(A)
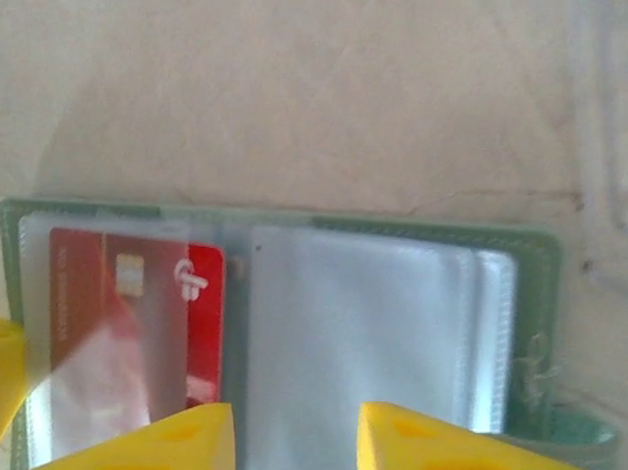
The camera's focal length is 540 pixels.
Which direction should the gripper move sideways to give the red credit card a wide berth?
right
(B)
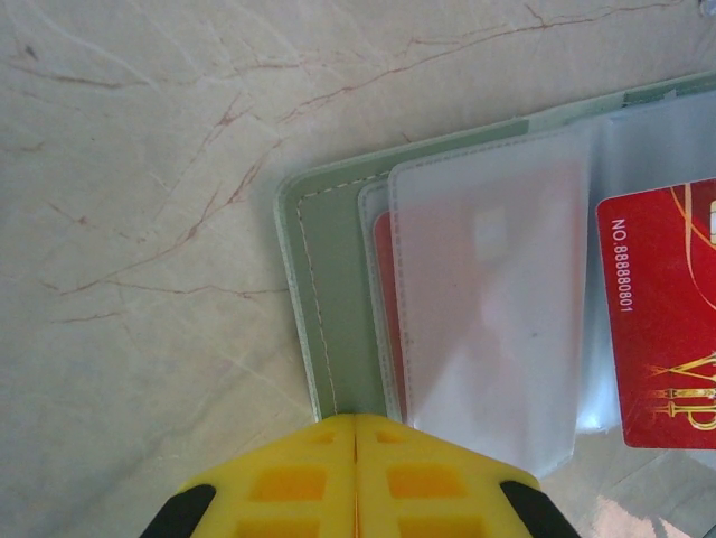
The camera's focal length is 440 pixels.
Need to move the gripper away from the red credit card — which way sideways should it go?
left
